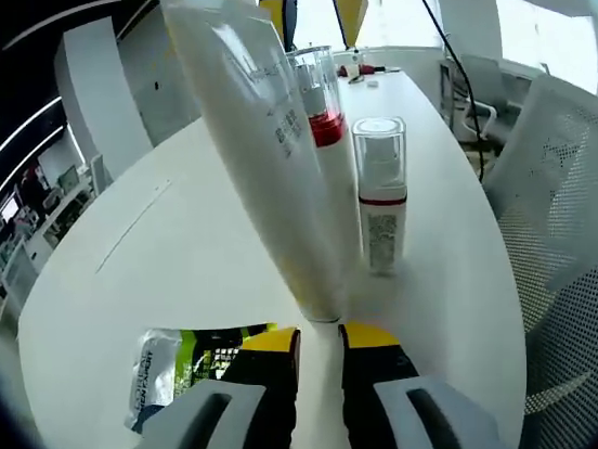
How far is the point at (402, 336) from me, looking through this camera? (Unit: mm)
roughly 136 mm
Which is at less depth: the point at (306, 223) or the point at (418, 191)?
the point at (306, 223)
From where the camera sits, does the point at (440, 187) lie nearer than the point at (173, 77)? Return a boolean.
true
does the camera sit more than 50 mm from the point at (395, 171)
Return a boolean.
true
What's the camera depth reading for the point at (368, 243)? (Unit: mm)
roughly 149 mm
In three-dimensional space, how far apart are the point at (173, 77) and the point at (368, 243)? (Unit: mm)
roughly 3201 mm
